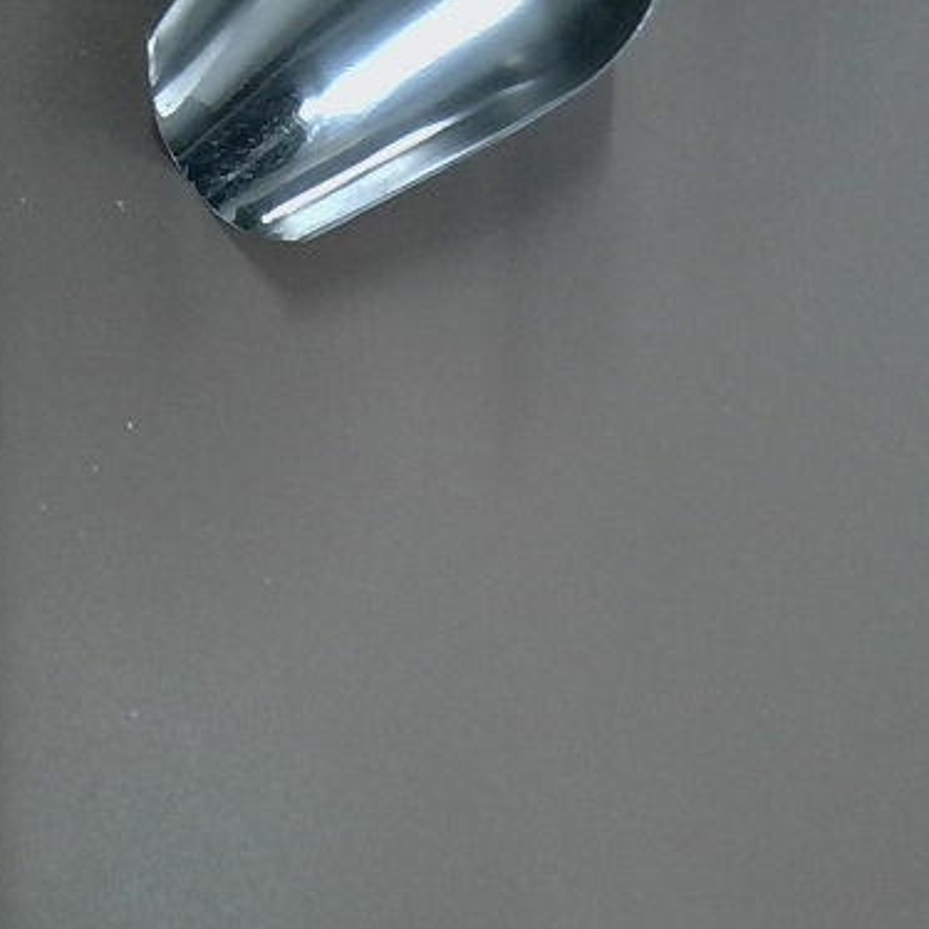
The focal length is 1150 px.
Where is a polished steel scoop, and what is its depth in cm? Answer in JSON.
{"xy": [395, 65], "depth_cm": 30.8}
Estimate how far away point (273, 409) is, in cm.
33.9
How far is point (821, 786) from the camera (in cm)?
36.7
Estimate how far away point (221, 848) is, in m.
0.352
